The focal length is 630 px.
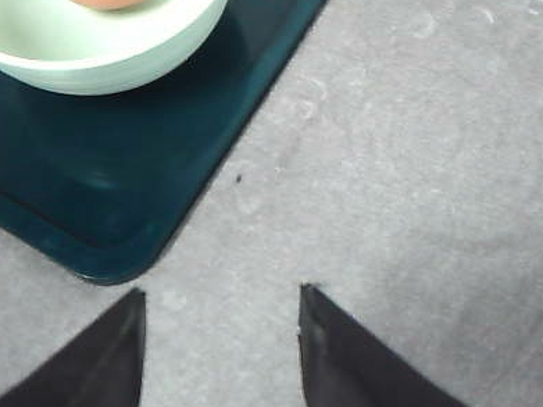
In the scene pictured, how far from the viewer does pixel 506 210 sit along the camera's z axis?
27.1 centimetres

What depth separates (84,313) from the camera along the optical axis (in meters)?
0.256

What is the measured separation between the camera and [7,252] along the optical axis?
0.871 feet

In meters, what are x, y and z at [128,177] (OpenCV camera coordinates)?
(-0.063, -0.012, 0.274)

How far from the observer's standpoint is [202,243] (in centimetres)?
26.7

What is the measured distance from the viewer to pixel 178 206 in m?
0.265

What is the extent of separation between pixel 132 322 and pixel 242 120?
0.184 meters

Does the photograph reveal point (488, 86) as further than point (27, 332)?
Yes

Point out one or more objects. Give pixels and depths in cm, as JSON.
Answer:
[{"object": "green bowl", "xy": [15, 34], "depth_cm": 27.7}]

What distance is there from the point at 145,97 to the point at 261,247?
91 mm

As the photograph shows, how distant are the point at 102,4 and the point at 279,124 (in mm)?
98

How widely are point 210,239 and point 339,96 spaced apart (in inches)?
3.55

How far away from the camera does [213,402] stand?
0.244 metres

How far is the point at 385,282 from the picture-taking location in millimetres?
260

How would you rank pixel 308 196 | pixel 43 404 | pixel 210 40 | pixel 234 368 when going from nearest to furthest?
1. pixel 43 404
2. pixel 234 368
3. pixel 308 196
4. pixel 210 40

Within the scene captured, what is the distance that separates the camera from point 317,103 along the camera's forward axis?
0.953 ft

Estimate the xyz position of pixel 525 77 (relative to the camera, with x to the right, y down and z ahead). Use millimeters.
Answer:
(115, -58, 293)

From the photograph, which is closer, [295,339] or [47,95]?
[295,339]
